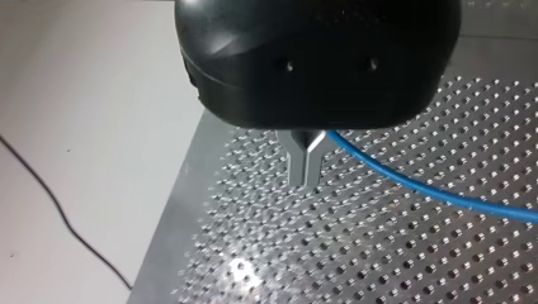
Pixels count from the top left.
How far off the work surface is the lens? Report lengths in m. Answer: roughly 0.388 meters
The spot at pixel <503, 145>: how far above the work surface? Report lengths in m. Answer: roughly 0.000 meters
